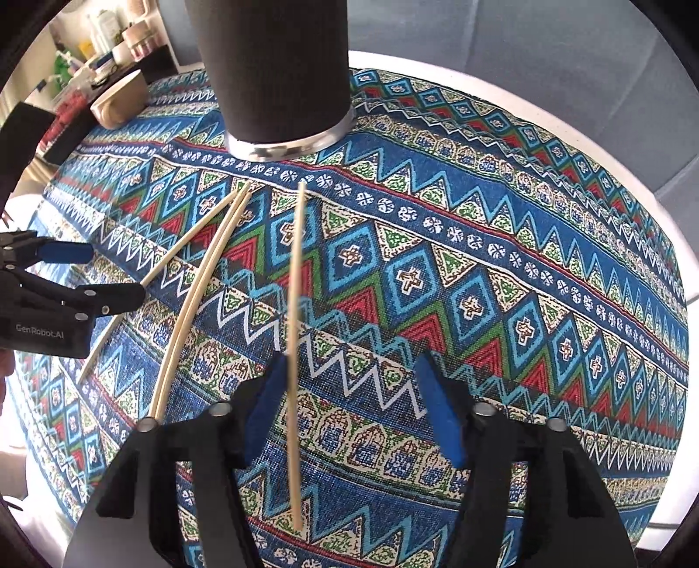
Can you tell me whether pixel x=280, y=465 or pixel x=199, y=175 is closer to the camera? Tell me briefly. -> Pixel x=280, y=465, it seems.
Give me the range from the camera to the single chopstick at x=295, y=341. A rough figure will do. Answer in a sentence. -> The depth is 13 cm.
I'm checking: pixel x=129, y=341 further than 8 cm from the camera? -> Yes
Of pixel x=382, y=504 and pixel x=327, y=174, which has the smaller depth? Tell me briefly. -> Pixel x=382, y=504, it seems.
